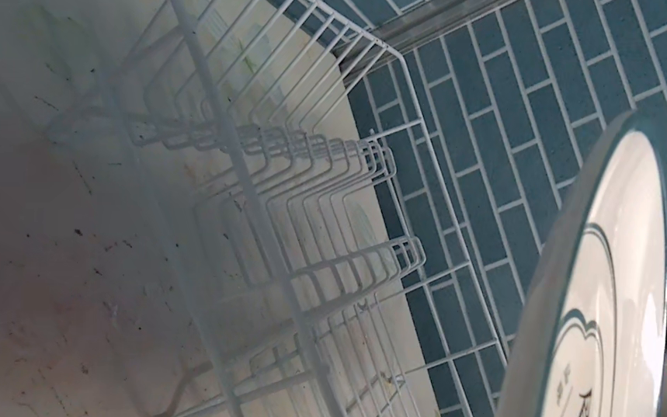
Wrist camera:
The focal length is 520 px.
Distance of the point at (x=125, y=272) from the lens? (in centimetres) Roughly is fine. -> 32 cm.
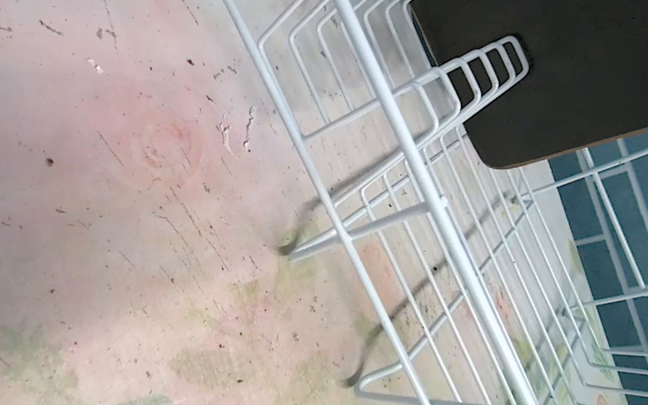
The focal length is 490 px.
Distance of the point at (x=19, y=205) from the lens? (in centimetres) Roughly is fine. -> 19 cm.
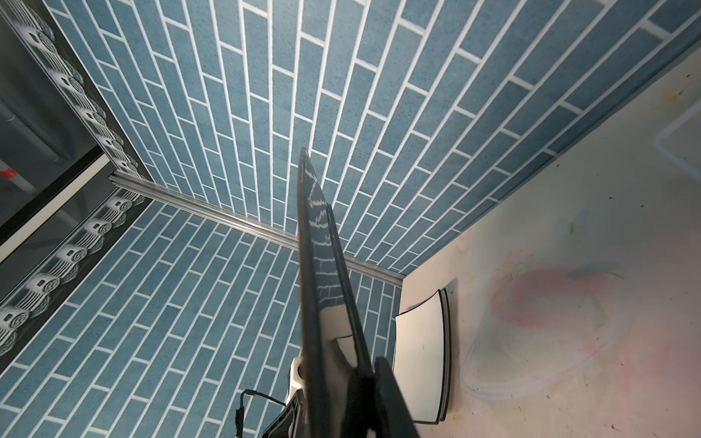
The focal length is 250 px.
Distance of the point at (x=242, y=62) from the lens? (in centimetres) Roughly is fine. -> 40 cm.
